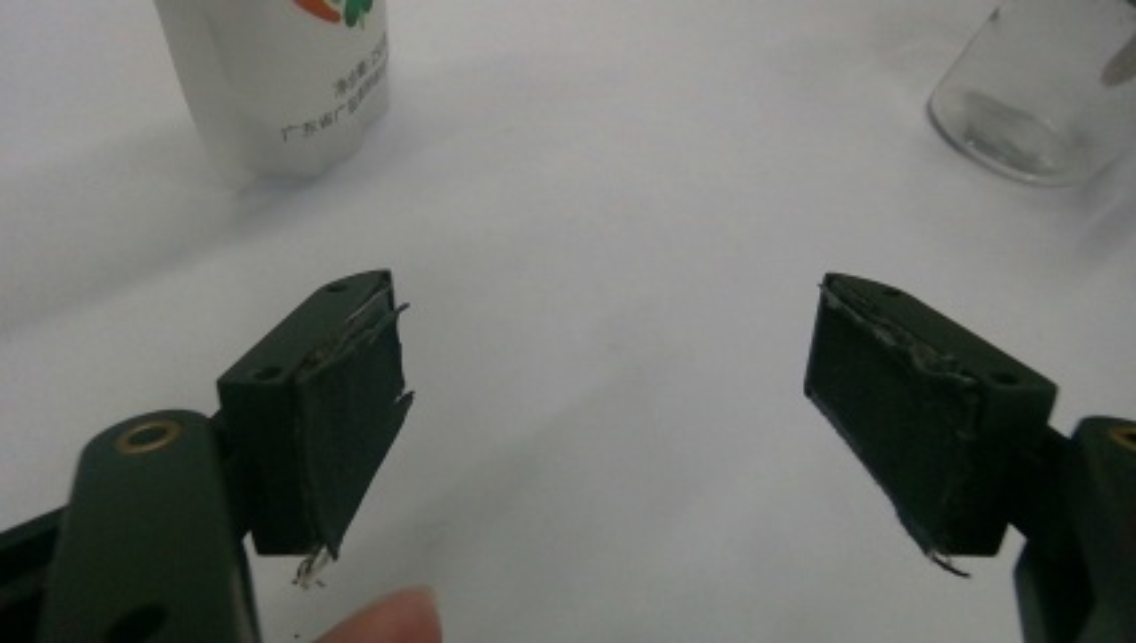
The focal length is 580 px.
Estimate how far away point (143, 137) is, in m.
0.194
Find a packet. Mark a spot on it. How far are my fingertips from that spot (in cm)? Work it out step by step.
Where the fingertips would meet: at (593, 296), depth ≈ 10.8 cm
Packet: at (277, 60), depth ≈ 16.1 cm
Ahead = object depth − fingertip depth = 16.1 − 10.8 = 5.3 cm
Right of the fingertips ≈ -8.6 cm
Down from the fingertips ≈ -6.8 cm
Straight-line distance = √(ahead² + right² + down²) = √(5.3² + (-8.6)² + (-6.8)²) = 12.2 cm
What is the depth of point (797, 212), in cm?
22.7
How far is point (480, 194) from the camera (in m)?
0.204
